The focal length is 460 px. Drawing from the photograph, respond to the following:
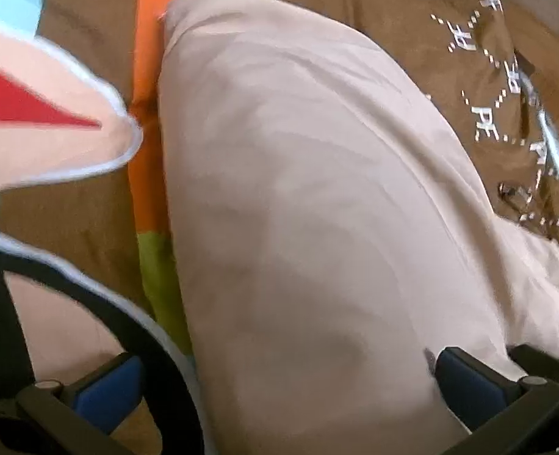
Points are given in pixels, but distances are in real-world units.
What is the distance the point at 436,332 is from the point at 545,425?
0.058 metres

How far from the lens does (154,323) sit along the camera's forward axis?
17.3 centimetres

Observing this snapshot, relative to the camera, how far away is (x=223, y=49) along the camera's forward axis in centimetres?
21.1

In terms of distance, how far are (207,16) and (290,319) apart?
0.635 ft

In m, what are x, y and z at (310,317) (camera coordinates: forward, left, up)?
(0.128, -0.009, -0.026)

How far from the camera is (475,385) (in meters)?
0.107

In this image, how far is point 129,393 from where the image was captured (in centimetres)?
12.2

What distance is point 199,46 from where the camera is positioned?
8.69 inches

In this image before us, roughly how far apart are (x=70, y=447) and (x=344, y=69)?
20.0 cm

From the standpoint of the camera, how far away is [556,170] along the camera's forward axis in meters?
0.407

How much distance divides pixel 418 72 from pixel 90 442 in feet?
1.310

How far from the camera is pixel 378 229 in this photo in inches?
5.70

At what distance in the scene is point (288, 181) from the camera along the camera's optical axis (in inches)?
5.98

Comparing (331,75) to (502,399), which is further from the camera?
(331,75)

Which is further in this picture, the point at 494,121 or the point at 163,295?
the point at 494,121

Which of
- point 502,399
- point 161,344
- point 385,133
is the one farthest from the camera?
point 385,133

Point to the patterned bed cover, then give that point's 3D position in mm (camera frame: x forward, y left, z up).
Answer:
(89, 7), at (255, 125, 145)

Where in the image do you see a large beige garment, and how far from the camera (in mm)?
[315, 190], 150 mm

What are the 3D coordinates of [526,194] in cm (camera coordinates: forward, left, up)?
(35.6, -21.5, 3.1)
